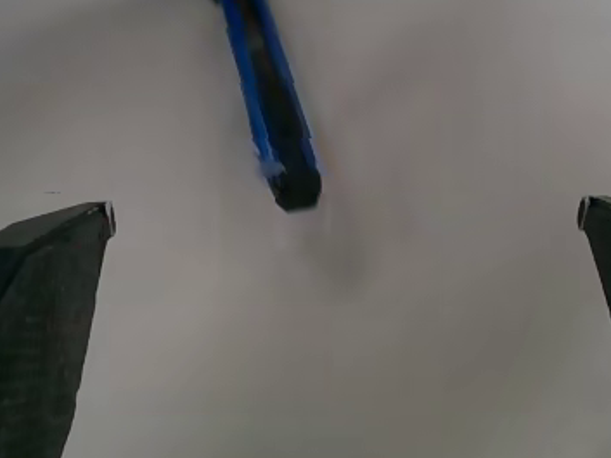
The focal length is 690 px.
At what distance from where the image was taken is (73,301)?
0.089 m

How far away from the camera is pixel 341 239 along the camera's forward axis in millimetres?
183

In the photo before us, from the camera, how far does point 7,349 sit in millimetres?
70

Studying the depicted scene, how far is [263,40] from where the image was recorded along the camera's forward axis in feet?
0.637

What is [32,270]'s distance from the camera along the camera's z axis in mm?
75

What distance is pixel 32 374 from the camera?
0.249ft

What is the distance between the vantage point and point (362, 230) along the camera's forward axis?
18.5 centimetres

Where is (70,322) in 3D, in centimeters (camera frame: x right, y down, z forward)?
(-3.0, 1.2, 8.8)

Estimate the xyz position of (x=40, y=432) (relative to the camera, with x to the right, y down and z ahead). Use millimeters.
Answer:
(-29, 22, 78)

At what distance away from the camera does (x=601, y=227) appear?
9.8 cm

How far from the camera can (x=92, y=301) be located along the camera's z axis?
0.321ft
